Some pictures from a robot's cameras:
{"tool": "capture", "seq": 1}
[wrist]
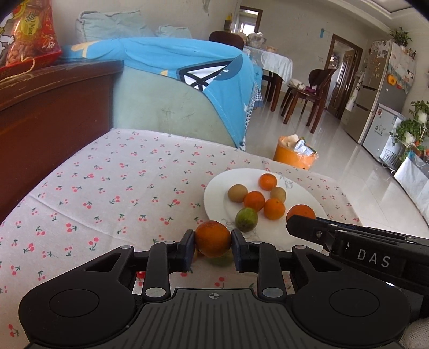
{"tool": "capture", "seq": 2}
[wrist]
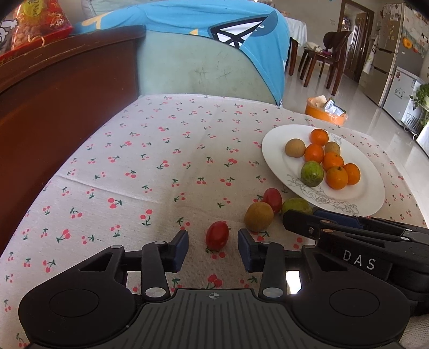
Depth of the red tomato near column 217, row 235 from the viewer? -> About 6.4 inches.
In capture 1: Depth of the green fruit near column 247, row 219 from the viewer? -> Maybe 9.7 inches.
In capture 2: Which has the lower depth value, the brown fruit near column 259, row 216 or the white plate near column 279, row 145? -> Closer: the brown fruit
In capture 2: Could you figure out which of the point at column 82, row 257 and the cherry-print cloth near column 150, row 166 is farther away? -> I'd go with the cherry-print cloth near column 150, row 166.
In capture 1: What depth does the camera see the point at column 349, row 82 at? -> It's roughly 133.2 inches from the lens.
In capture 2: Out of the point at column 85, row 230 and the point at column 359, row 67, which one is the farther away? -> Farther: the point at column 359, row 67
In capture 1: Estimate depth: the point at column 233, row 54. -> 13.1 inches, roughly.
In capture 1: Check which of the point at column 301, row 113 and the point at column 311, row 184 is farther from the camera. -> It would be the point at column 301, row 113.
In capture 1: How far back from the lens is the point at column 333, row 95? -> The point at column 333, row 95 sits about 153.7 inches away.
